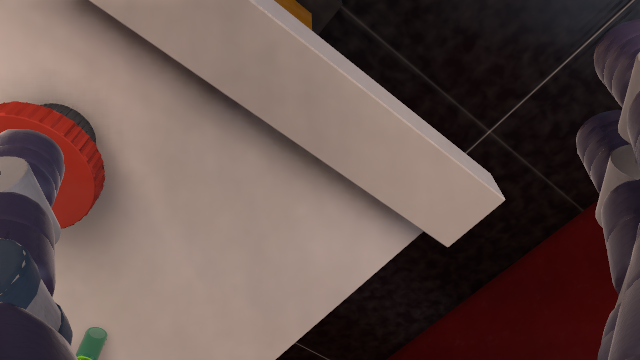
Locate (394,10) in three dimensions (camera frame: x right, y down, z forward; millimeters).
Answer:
(211, -480, 1434)

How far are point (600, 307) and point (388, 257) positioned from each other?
1296mm

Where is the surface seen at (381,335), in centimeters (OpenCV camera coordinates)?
(26.4, 66.8, 217.6)

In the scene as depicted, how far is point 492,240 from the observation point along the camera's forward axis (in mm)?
1903

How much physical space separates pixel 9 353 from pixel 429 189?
1.495 ft

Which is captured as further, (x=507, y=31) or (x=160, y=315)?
(x=507, y=31)

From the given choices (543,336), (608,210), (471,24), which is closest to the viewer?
(608,210)

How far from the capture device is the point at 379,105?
17.58 inches

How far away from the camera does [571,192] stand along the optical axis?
1791mm

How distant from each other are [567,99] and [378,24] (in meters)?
0.658

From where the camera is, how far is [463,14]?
4.739ft

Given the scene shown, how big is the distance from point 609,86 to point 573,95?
5.470 ft

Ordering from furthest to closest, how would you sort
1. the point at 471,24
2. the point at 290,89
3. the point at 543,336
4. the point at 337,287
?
the point at 543,336 > the point at 471,24 > the point at 337,287 > the point at 290,89

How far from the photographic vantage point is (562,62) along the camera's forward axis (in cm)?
152.9

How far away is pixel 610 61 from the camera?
0.110 meters

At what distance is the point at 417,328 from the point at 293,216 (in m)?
1.749

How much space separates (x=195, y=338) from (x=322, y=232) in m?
0.246

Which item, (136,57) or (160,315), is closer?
(136,57)

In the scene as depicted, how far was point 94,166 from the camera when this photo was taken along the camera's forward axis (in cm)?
44.5

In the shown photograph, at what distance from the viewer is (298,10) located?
1276mm

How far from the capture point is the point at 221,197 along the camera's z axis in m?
0.556

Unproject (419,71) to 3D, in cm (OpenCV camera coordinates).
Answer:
(30.2, -32.9, 153.4)

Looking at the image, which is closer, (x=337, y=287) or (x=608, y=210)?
(x=608, y=210)
